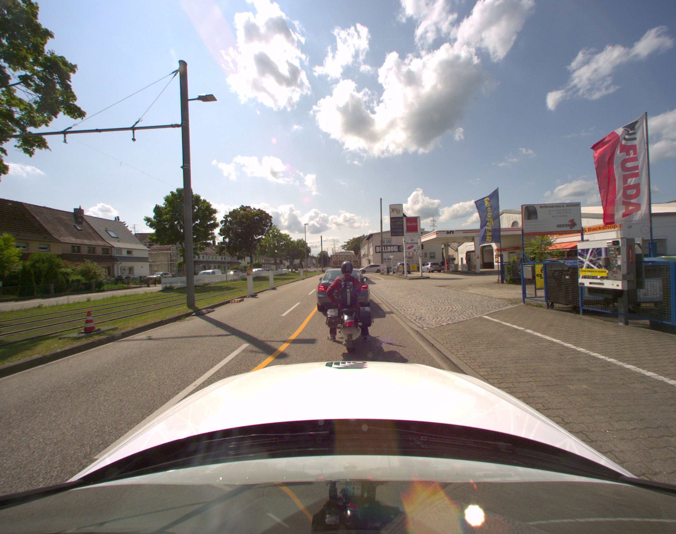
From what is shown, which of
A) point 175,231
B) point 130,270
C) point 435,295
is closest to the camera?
point 435,295

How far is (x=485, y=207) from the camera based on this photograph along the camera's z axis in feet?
55.1

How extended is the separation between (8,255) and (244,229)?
2348cm

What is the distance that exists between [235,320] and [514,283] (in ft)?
52.8

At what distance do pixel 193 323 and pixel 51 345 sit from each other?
9.31 feet

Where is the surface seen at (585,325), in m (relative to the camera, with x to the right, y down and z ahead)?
(4.98, 1.21, 5.20)

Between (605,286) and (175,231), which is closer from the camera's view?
(605,286)

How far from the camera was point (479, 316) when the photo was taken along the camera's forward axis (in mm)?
6784

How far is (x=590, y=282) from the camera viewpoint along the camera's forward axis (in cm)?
567

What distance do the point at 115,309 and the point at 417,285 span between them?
16.1 meters

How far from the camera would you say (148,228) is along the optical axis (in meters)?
23.2

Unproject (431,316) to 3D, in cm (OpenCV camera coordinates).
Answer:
(252, 142, 720)

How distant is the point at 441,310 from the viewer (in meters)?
7.92

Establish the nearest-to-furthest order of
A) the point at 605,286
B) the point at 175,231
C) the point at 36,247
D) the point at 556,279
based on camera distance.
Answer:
the point at 605,286
the point at 556,279
the point at 175,231
the point at 36,247

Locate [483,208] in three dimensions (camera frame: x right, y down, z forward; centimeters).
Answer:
(937, -376, 1682)

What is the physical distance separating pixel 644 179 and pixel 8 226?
48439 mm

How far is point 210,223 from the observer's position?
84.2 ft

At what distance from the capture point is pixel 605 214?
8.93 meters

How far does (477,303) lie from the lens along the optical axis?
8589 millimetres

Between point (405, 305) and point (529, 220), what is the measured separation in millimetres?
4844

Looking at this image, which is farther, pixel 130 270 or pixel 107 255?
pixel 130 270

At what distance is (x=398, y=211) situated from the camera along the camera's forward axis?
2544cm

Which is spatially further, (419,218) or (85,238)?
(85,238)
